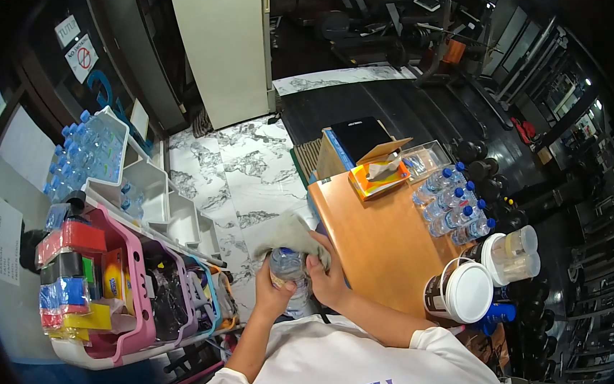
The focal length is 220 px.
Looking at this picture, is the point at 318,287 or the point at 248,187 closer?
the point at 318,287

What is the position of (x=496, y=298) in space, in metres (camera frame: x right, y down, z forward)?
(0.681, 0.364, 0.502)

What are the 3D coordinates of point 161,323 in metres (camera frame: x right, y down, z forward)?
(-0.509, 0.435, 0.534)

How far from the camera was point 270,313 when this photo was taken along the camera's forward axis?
13.09 inches

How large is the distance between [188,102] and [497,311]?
288.0 centimetres

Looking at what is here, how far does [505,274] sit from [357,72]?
8.307 feet

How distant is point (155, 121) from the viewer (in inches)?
60.28

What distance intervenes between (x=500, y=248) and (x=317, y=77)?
2334mm

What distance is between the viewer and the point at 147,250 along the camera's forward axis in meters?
0.674

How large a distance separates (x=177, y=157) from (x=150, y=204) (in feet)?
3.447

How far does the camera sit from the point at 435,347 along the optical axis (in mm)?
237

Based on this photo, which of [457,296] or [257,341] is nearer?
[257,341]

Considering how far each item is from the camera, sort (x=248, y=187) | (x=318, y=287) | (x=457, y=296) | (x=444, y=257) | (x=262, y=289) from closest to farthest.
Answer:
1. (x=318, y=287)
2. (x=262, y=289)
3. (x=457, y=296)
4. (x=444, y=257)
5. (x=248, y=187)

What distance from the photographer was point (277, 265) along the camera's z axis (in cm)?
32.0

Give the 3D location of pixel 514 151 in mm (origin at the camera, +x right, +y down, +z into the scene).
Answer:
(2927, -669, 2050)

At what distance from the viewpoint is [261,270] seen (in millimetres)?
364

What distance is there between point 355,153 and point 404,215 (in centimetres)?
34.8

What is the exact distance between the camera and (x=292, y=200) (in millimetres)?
1620

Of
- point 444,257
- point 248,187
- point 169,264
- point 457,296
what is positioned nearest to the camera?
point 457,296

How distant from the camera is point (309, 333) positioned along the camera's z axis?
14.80 inches

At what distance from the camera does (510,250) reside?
0.442 m

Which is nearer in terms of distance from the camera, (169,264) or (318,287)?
(318,287)

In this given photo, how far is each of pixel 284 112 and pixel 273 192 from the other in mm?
781
